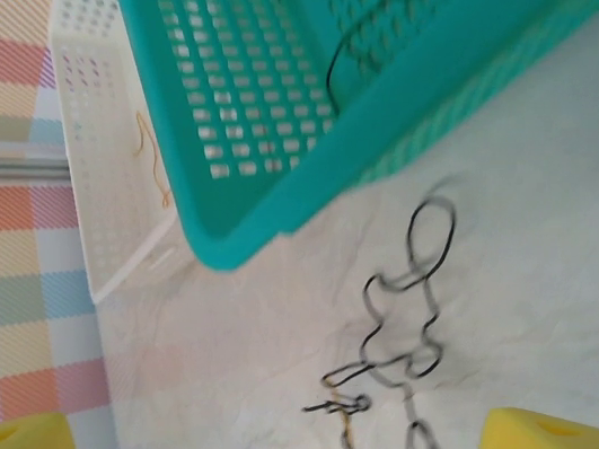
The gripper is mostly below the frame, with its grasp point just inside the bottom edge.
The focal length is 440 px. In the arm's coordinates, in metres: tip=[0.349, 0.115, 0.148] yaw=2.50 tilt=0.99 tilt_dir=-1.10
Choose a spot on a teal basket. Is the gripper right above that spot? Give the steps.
Teal basket: at (250, 140)
Spot straight below the gripper: (558, 336)
Error right in the image ~ -0.111 m
Error up in the image ~ 0.087 m
Image right, in the arm's axes = (cos(yaw), sin(yaw)) = (cos(2.50), sin(2.50)) = (-0.801, 0.598)
Image up, in the arm's axes = (-sin(yaw), cos(yaw)) = (-0.598, -0.801)
Move = error right * image right + error up * image up = -0.111 * (-0.801, 0.598) + 0.087 * (-0.598, -0.801) = (0.037, -0.136) m
Target = tip + move = (0.349, 0.115) + (0.037, -0.136) = (0.386, -0.021) m
Distance to move = sqrt(0.037**2 + (-0.136)**2) = 0.141 m
Lined up (within 0.02 m)? 0.141 >= 0.02, so no
